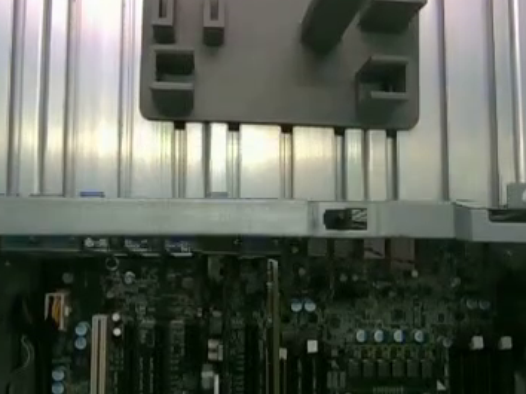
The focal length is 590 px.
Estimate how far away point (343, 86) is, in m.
0.439
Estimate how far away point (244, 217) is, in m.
0.260
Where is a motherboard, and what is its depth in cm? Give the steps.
Pixel: (190, 347)
Edges: (50, 380), (448, 366)
Apparent size = √((448 − 50)² + (380 − 366)²) = 398 px
Physical size ≈ 27.3 cm
Distance = focal length × physical size ÷ apparent size = 590 × 27.3 ÷ 398 = 40.5 cm
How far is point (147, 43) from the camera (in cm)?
43.3
